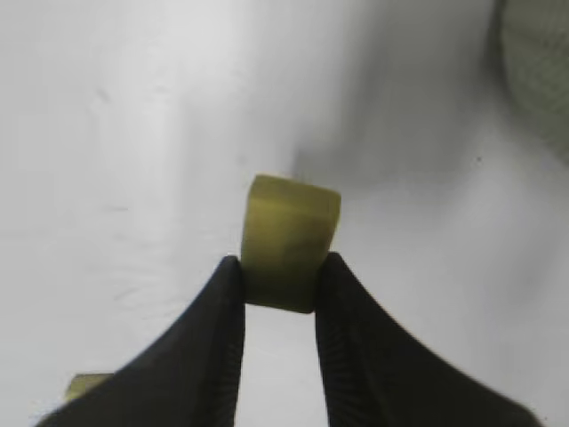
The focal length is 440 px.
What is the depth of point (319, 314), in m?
0.11
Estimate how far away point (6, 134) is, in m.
0.16
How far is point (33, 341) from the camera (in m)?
0.20
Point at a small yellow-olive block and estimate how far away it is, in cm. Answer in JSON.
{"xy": [290, 240], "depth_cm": 10.7}
